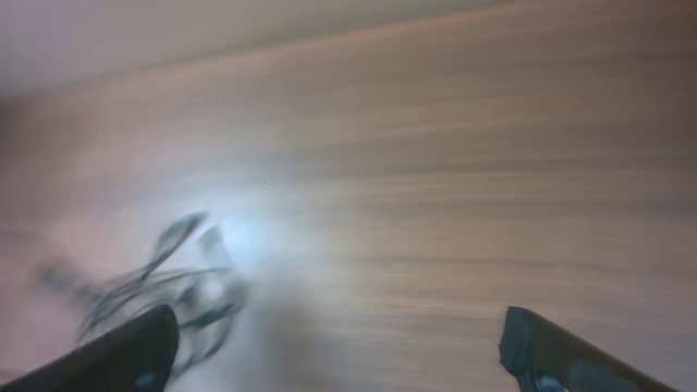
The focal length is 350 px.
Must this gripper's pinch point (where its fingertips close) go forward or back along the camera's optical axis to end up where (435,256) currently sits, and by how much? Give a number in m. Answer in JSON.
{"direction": "forward", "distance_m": 0.276}

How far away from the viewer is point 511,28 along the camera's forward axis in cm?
43.3

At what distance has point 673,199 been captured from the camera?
324 millimetres

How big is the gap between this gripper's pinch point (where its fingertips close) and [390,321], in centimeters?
28.8

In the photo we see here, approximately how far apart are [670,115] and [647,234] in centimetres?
12.7

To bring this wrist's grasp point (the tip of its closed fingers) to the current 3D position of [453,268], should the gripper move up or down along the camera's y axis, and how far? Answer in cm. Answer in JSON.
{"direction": "down", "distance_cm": 4.0}

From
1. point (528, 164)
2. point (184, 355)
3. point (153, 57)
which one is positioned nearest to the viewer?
point (528, 164)

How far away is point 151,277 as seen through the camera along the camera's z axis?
0.467 m

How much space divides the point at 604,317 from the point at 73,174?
75.0cm

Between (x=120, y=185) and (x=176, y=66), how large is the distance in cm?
21.8

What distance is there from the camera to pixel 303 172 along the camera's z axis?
0.453m

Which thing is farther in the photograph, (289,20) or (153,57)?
(153,57)

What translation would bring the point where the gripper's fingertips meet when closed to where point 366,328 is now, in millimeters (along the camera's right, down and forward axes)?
(23, 104, 272)

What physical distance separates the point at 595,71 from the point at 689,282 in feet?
0.751

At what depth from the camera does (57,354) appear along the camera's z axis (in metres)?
0.471

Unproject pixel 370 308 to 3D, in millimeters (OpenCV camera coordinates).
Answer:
(27, 120, 372)

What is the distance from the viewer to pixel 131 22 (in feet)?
1.697

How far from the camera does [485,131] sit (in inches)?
15.75

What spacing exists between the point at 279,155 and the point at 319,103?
8.9 centimetres

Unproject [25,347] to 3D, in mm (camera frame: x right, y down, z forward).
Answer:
(-447, 214, 490)

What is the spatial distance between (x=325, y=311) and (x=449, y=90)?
299mm

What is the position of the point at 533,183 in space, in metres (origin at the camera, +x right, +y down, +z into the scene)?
(0.196, -0.012, 0.366)

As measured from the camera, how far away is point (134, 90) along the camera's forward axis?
1.995 ft

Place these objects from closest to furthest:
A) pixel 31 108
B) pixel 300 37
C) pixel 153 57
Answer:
pixel 300 37
pixel 153 57
pixel 31 108

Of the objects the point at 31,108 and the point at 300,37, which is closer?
the point at 300,37

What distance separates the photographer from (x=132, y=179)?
0.539 metres

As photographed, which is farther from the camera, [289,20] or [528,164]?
[289,20]
